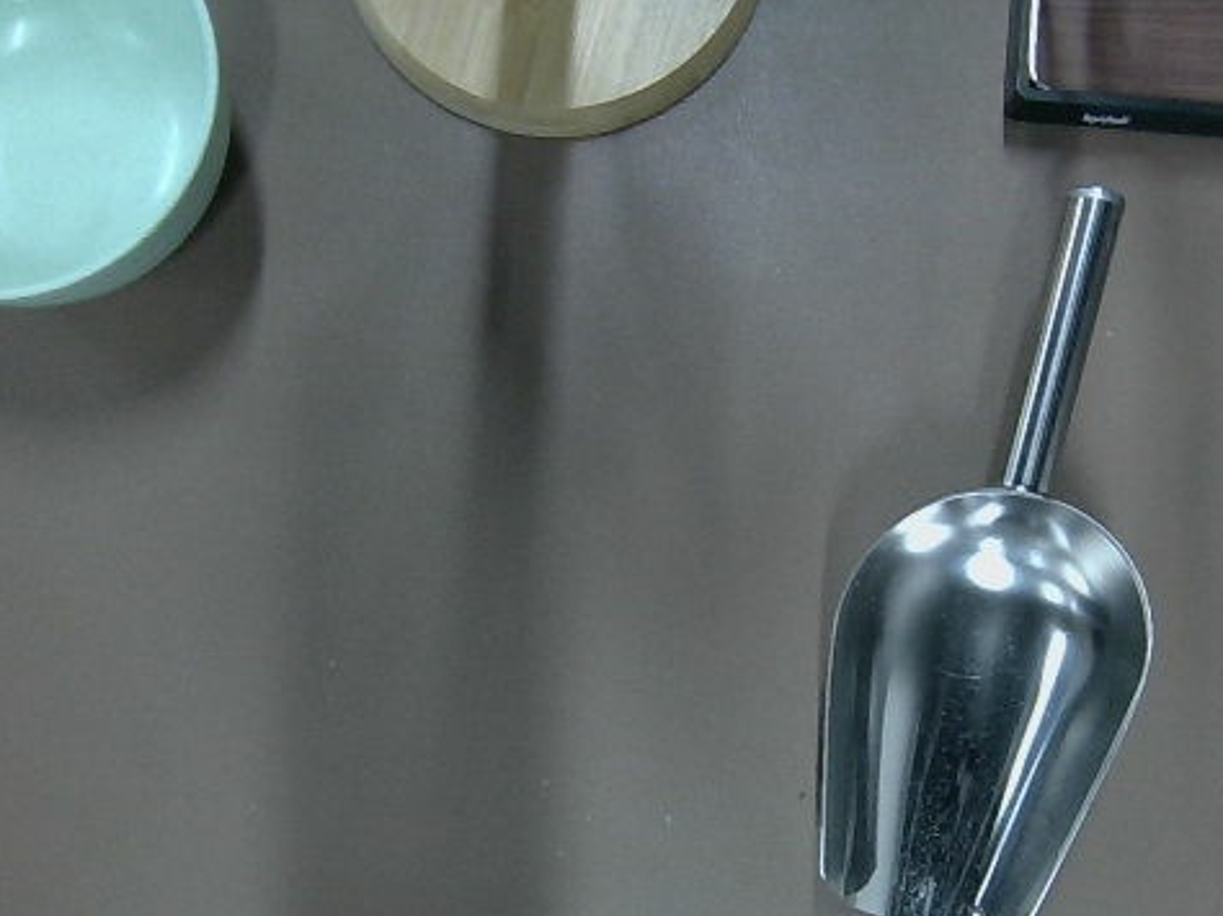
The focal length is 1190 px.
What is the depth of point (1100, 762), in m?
0.379
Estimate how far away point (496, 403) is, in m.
0.411
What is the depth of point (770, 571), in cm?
40.9
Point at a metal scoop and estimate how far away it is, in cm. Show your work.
Pixel: (994, 625)
Edges: (912, 515), (1150, 629)
Apparent size = sqrt((1150 - 912)^2 + (629 - 515)^2) = 264 px
Real size ≈ 8.1 cm
Depth = focal length * real size / apparent size = 1190 * 8.1 / 264 = 36.5 cm
